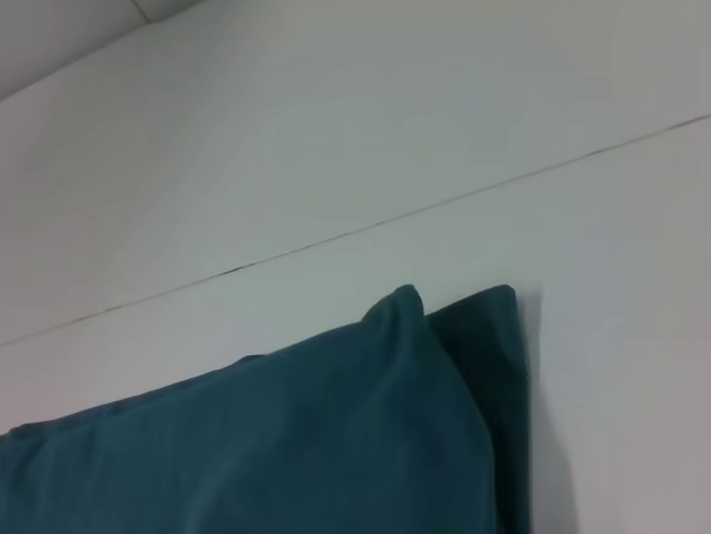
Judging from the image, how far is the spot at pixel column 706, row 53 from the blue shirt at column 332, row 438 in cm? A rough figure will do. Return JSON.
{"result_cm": 30}
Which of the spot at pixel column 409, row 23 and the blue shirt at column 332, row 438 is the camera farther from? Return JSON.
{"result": "spot at pixel column 409, row 23"}
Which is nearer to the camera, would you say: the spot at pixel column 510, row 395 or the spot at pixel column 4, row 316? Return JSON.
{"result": "spot at pixel column 510, row 395"}
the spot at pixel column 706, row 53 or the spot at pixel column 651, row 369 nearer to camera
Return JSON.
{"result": "spot at pixel column 651, row 369"}
